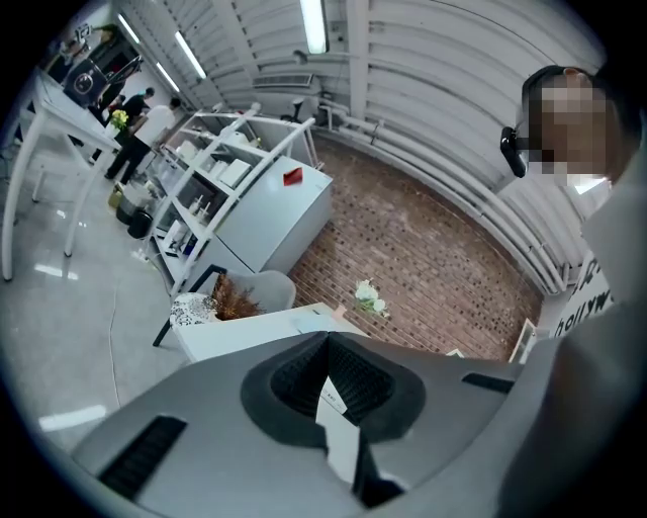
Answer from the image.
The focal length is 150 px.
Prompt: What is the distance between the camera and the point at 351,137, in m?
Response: 1.645 metres

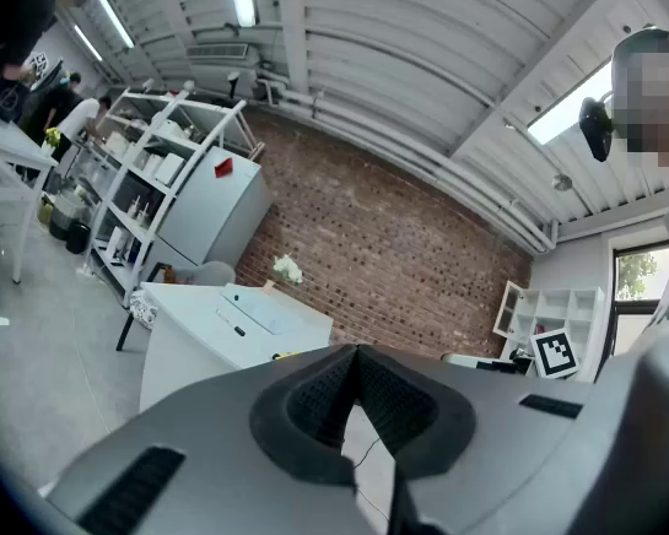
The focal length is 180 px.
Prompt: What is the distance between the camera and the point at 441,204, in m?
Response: 1.944 metres

